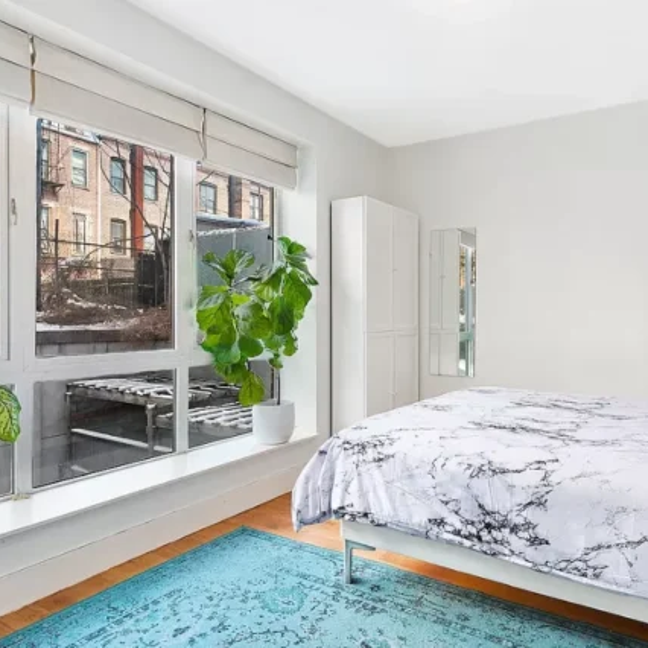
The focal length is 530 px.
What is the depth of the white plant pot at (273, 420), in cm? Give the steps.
Edge pixels: (272, 400), (272, 445)
True size ≈ 29.1 cm
Apparent size = 445 − 400 = 45 px
Depth = focal length × true size / apparent size = 530 × 29.1 / 45 = 342.7 cm
